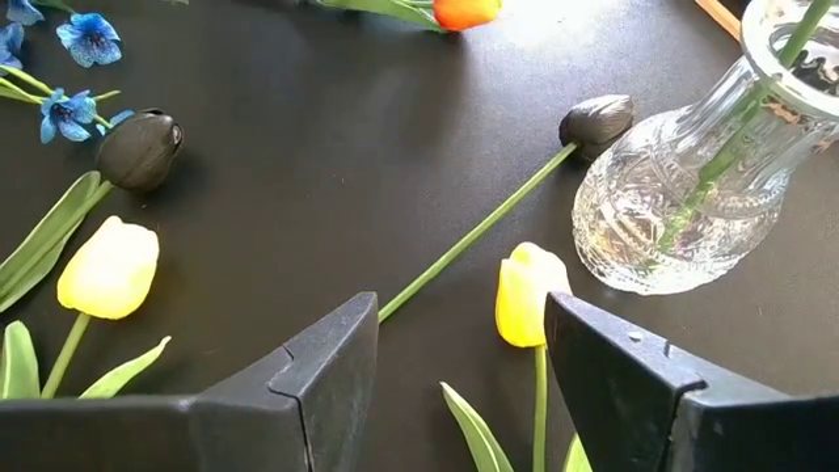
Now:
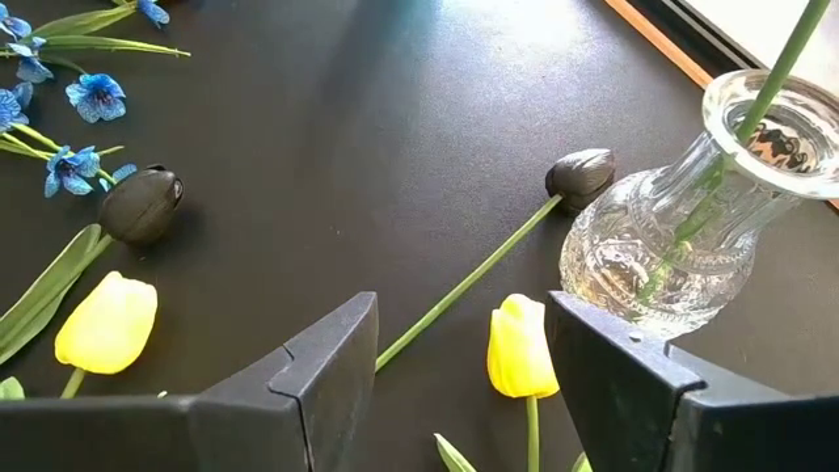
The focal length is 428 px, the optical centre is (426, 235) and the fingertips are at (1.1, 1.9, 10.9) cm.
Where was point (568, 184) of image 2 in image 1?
[583, 132]
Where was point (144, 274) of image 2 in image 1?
[145, 219]
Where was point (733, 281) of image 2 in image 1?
[758, 227]
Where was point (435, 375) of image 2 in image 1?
[443, 324]
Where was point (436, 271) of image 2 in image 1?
[443, 220]
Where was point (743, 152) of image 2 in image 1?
[787, 74]
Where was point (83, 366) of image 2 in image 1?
[87, 311]
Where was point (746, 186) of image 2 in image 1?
[781, 121]
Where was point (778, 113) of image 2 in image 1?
[823, 35]
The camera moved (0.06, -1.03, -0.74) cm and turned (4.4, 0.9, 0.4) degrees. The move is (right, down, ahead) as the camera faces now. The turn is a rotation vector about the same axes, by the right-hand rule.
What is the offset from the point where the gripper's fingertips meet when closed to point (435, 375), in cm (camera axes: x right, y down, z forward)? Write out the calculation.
Match in image 1: (443, 324)
Lens distortion: small
Corrected for the turn = (443, 324) rotated by (-4.4, -0.9, -0.4) degrees = (437, 359)
Shift in y = 359 - 375 = -16 px
Pixels from centre = 359 - 235 = 124 px
Depth = (focal length * move down - pixels from centre * move ahead) / shift = (428 * (-1.03) - 124 * (-0.74)) / (-16) = (-440.84 - (-91.76)) / (-16) = -349.08 / (-16) = 21.8 cm
Right of the camera = (x - centre x) * depth / focal length = (435 - 426) * 21.8 / 428 = 0.5 cm
Down from the camera = (y - centre y) * depth / focal length = (375 - 235) * 21.8 / 428 = 7.1 cm
From the fingertips = (right, down, depth) - fingertips = (0.5, 7.1, 21.8) - (1.1, 1.9, 10.9) = (-0.6, 5.2, 10.9) cm
Between the fingers? no
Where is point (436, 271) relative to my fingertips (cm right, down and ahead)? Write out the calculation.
Match in image 1: (443, 220)
Lens distortion: small
Corrected for the turn = (443, 220) rotated by (-4.4, -0.9, -0.4) degrees = (436, 253)
Shift in y = 253 - 271 = -18 px
Pixels from centre = 253 - 235 = 18 px
Depth = (focal length * move down - pixels from centre * move ahead) / shift = (428 * (-1.03) - 18 * (-0.74)) / (-18) = (-440.84 - (-13.32)) / (-18) = -427.52 / (-18) = 23.8 cm
Right of the camera = (x - centre x) * depth / focal length = (436 - 426) * 23.8 / 428 = 0.6 cm
Down from the camera = (y - centre y) * depth / focal length = (271 - 235) * 23.8 / 428 = 2.0 cm
From the fingertips = (right, down, depth) - fingertips = (0.6, 2.0, 23.8) - (1.1, 1.9, 10.9) = (-0.5, 0.1, 12.9) cm
Between the fingers? no
